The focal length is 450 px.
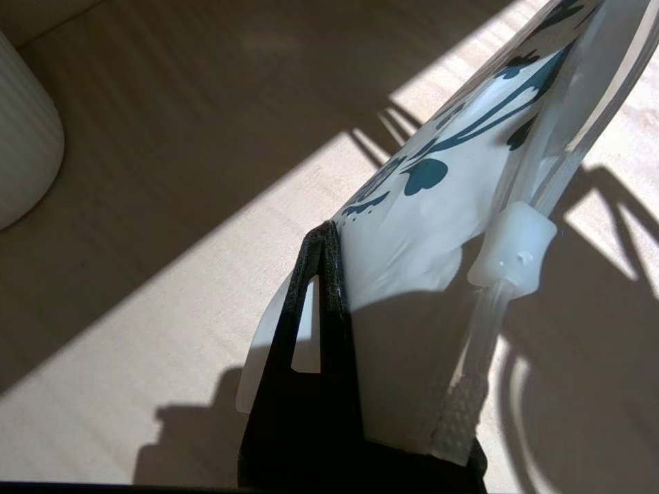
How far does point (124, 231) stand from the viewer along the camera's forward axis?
0.632 feet

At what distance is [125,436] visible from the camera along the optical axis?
0.164 metres

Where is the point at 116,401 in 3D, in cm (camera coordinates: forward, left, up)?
(16.8, 8.4, -6.1)

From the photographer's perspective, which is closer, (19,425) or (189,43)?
(19,425)

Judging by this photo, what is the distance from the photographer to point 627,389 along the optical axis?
19.2cm

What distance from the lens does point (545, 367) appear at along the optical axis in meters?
0.190

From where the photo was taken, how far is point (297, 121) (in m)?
0.221

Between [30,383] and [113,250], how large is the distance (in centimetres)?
6.2

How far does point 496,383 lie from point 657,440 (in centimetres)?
6.8

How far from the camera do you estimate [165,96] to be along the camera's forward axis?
21.9 centimetres

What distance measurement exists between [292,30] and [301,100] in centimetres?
4.6

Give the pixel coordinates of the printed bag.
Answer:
[443, 212]

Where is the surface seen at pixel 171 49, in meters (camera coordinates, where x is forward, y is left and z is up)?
(0.230, 0.083, 0.104)

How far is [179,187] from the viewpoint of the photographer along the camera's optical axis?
20.2cm

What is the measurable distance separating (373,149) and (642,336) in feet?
0.474

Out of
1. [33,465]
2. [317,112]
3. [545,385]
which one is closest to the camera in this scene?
[33,465]

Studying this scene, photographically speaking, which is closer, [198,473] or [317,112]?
[198,473]

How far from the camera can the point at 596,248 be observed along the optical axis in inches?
8.33
